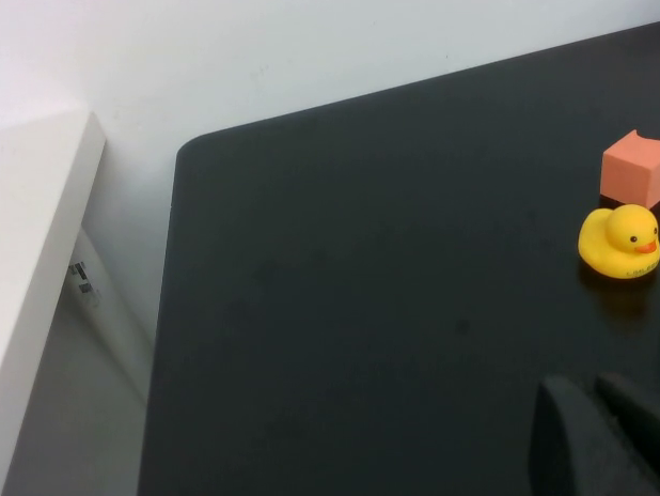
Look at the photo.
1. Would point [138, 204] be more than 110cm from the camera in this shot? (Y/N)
N
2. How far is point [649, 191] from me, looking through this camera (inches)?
18.4in
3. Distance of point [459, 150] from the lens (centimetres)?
59.2cm
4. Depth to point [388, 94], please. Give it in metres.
0.701m
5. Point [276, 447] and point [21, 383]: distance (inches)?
7.3in
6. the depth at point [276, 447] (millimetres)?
382mm
